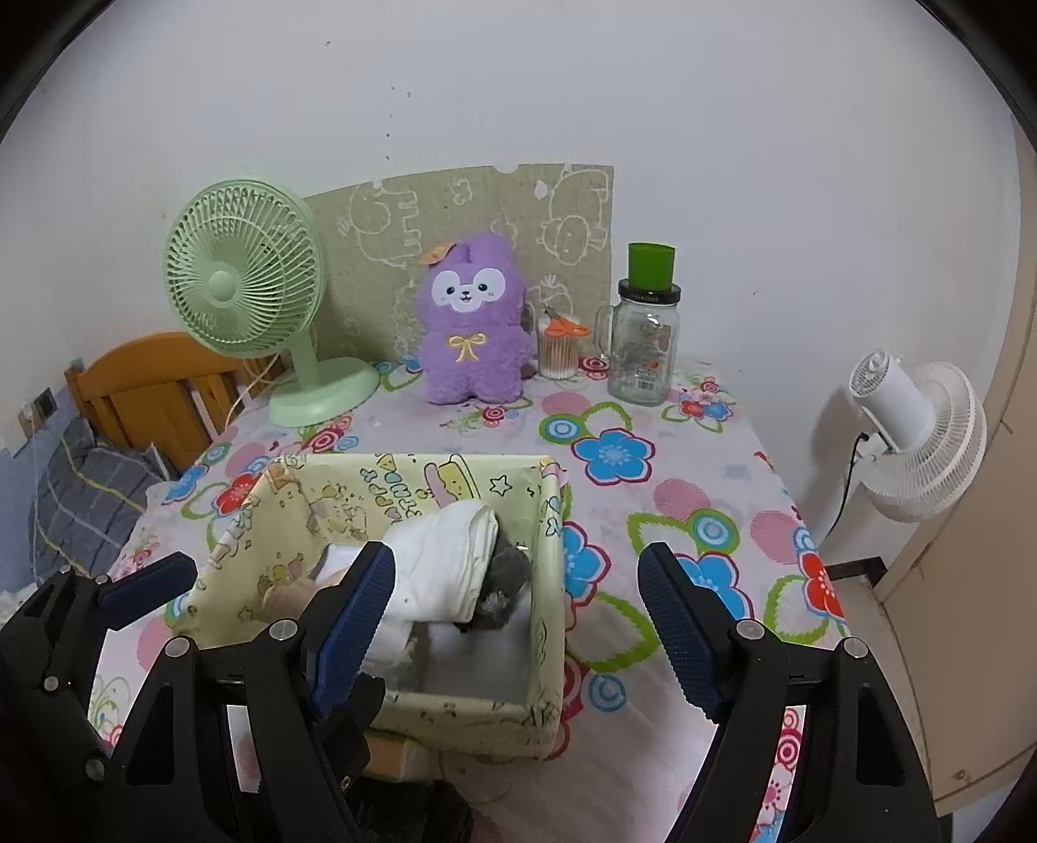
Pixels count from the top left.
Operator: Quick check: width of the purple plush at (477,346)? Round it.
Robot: about 12 centimetres
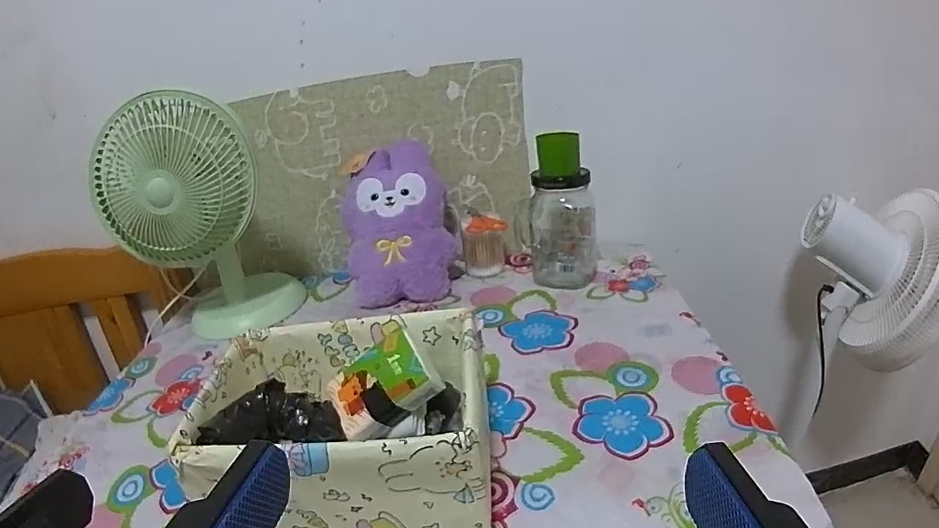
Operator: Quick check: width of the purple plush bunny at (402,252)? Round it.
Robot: about 12 centimetres
